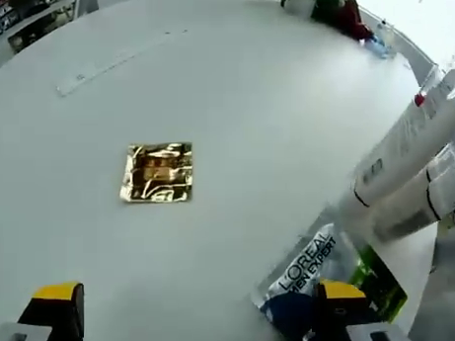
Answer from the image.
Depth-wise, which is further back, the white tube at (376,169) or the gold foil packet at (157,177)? The gold foil packet
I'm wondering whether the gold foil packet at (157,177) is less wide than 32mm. Nope
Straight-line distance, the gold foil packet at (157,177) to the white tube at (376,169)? 7.5in
